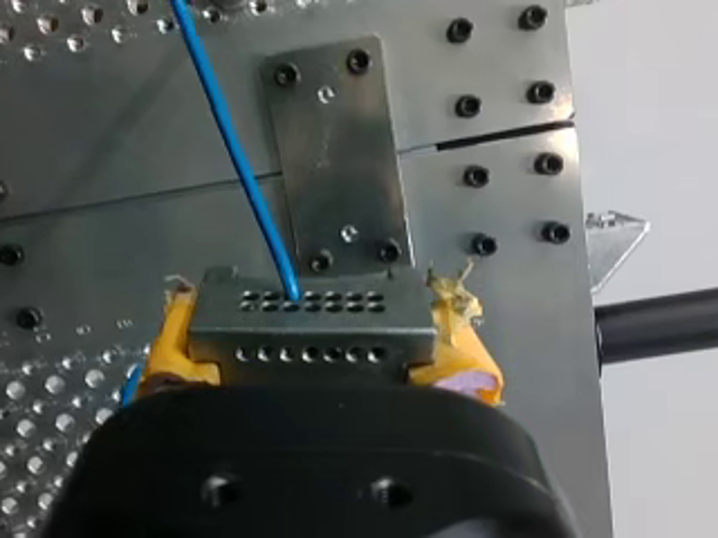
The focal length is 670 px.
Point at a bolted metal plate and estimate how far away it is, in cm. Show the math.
Pixel: (326, 106)
Edges: (282, 169), (393, 150)
Apparent span = √((393 − 282)² + (169 − 150)²) = 113 px
Real span ≈ 4.8 cm
Distance from the camera = focal length × real span / apparent span = 670 × 4.8 / 113 = 28.5 cm
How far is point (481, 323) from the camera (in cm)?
30.6
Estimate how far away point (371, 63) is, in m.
0.279
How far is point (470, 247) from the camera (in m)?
0.299
